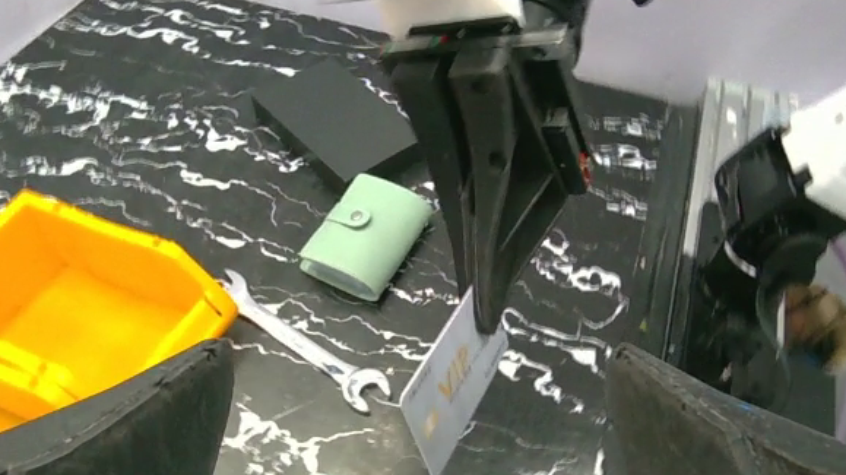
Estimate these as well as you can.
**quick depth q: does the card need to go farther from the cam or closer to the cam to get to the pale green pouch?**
farther

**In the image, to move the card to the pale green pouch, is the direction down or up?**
up

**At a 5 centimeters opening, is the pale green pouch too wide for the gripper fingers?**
yes

